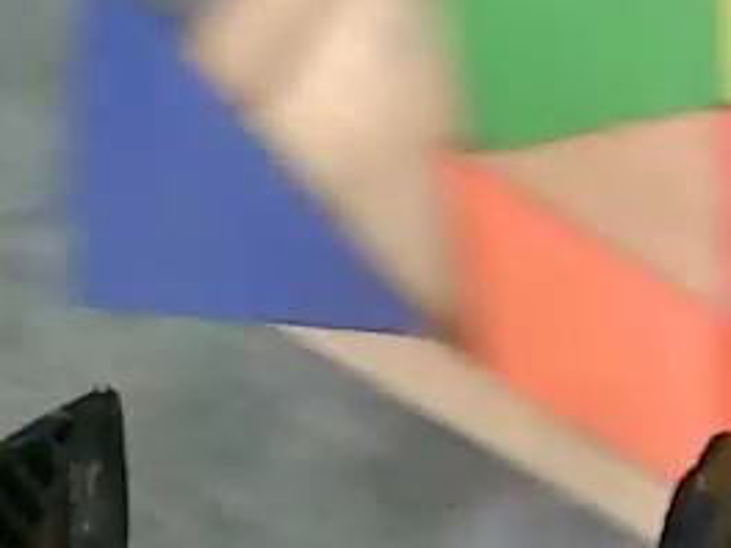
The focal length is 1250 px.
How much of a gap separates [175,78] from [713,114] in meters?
0.07

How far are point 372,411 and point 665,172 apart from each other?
0.06m

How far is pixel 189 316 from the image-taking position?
186 millimetres

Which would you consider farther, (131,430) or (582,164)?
(131,430)

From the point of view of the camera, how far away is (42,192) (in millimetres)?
174

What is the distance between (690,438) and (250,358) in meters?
0.07

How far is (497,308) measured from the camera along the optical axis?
7.11 inches

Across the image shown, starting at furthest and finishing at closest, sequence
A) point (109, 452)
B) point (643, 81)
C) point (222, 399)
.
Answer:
point (222, 399) → point (643, 81) → point (109, 452)

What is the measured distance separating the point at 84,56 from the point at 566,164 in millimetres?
66

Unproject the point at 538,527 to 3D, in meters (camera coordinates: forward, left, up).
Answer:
(0.213, -0.028, -0.042)

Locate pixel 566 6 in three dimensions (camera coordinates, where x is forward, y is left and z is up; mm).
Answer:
(159, -25, 33)

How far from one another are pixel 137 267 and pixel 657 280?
0.242 ft

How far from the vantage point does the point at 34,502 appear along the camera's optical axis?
0.11 meters

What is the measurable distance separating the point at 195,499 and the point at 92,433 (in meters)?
0.09

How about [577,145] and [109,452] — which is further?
[577,145]

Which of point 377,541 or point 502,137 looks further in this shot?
point 377,541

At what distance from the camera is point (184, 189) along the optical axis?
17.2 cm

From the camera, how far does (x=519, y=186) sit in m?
0.17

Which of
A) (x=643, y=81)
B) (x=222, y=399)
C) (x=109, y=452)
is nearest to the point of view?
(x=109, y=452)

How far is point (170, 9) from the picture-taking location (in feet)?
0.54

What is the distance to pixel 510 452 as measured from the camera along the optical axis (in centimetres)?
19.4

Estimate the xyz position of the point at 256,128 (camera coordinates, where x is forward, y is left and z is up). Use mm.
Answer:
(169, 15, 20)

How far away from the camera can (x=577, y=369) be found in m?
0.19
